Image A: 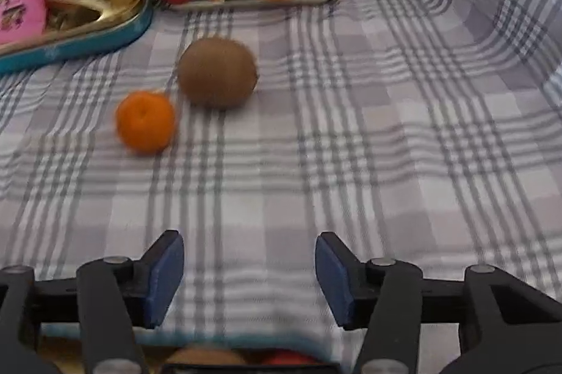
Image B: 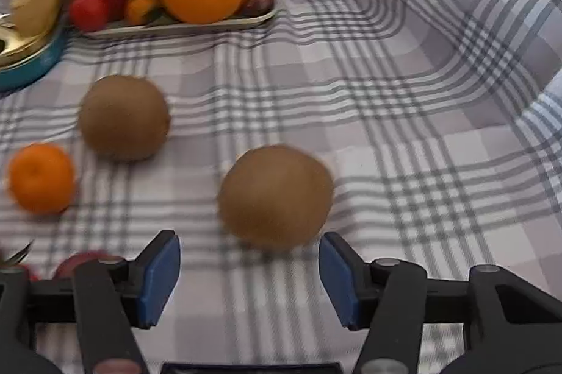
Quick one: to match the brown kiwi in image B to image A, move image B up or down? up
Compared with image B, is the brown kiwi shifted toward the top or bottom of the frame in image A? top
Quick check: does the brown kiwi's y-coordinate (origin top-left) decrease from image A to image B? no
